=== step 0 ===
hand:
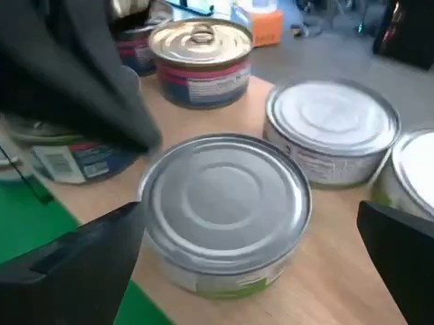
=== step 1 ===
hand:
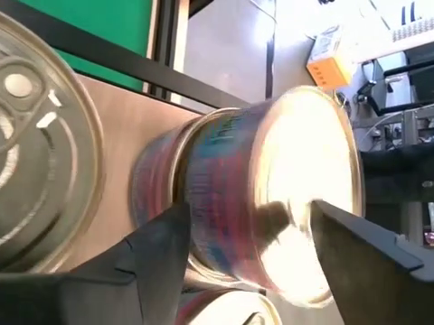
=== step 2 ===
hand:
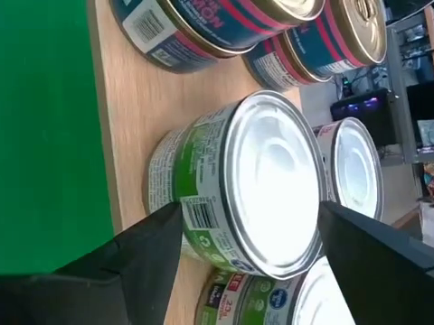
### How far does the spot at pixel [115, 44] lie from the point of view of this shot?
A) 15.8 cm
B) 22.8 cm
A

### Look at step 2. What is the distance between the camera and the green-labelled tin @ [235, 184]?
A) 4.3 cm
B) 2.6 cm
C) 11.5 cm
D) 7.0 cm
C

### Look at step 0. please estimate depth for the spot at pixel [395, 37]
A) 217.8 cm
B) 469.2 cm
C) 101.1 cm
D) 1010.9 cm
A

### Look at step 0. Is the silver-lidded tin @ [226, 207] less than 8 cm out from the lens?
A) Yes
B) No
B

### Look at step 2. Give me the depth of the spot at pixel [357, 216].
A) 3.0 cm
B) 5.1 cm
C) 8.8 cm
C

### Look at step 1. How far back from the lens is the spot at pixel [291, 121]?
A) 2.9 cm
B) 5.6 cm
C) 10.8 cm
C

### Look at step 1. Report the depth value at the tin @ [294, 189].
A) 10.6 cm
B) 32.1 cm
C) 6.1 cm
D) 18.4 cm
A

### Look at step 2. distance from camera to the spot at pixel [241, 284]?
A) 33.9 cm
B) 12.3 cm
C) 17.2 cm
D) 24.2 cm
C

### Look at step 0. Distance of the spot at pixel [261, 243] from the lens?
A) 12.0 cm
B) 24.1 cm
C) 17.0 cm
A

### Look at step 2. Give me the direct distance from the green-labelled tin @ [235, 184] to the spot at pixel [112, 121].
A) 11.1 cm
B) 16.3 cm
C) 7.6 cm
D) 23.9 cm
C

